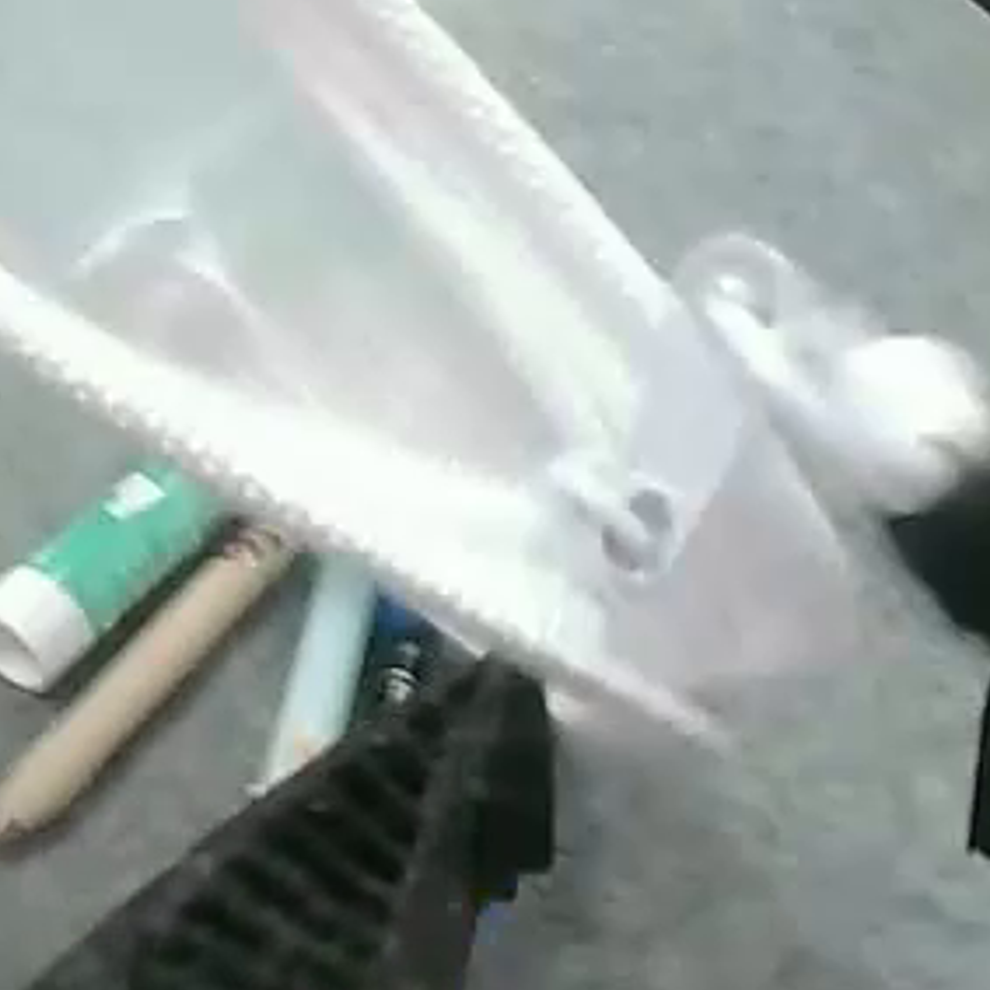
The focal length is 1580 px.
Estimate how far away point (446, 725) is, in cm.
11.2
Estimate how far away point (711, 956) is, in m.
0.308
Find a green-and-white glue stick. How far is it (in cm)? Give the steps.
Position in the image: (75, 589)
Edge pixels: (56, 532), (127, 609)
Size in pixels = sqrt((127 - 56)**2 + (609 - 532)**2) = 105 px
True size ~ 1.9 cm
Depth = focal length * true size / size in pixels = 1580 * 1.9 / 105 = 28.6 cm
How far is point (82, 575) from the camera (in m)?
0.291
